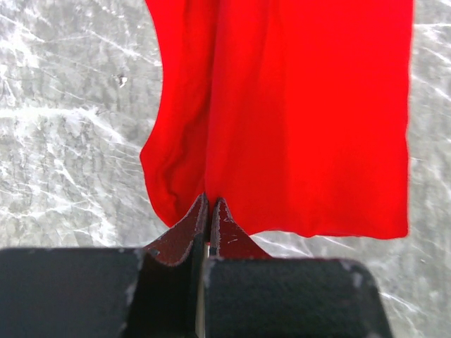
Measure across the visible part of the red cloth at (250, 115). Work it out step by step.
Real size ≈ 22.7 cm
Endpoints: (159, 114), (407, 119)
Size in the image = √((407 - 159)² + (119 - 114)²) = 248 px
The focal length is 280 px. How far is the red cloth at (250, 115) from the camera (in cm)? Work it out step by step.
Depth = focal length · real size / size in the image = 280 · 22.7 / 248 = 25.6 cm
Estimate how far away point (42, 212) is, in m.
0.243
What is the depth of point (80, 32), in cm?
24.4
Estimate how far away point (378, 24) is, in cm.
24.7
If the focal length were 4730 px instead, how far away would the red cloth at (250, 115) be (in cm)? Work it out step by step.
Depth = focal length · real size / size in the image = 4730 · 22.7 / 248 = 432.9 cm
